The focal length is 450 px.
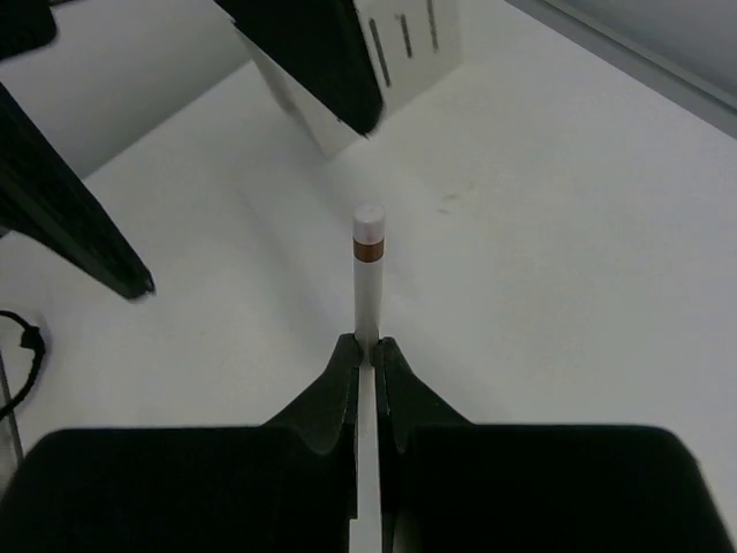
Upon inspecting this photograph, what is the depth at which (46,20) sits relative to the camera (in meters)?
0.125

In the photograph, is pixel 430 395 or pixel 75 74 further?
pixel 75 74

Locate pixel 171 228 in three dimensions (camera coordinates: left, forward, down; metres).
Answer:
(0.232, 0.509, -0.060)

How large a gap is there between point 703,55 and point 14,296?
0.790m

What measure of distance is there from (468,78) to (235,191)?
0.286 meters

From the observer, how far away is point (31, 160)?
82mm

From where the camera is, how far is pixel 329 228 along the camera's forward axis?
0.455 meters

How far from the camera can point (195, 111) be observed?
0.582 metres

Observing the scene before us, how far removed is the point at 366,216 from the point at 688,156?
413 mm

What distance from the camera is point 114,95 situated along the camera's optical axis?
618 mm

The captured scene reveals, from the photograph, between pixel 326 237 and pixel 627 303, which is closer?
pixel 627 303

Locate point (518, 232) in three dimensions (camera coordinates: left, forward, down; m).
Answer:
(-0.126, 0.404, -0.045)

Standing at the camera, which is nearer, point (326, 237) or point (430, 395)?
point (430, 395)

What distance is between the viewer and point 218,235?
487mm

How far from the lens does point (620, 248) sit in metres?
0.376

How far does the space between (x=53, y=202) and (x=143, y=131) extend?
684 mm

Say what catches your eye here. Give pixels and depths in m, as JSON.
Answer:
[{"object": "thin white makeup stick", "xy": [365, 288], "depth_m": 0.119}]

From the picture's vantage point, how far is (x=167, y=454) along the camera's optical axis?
33 millimetres
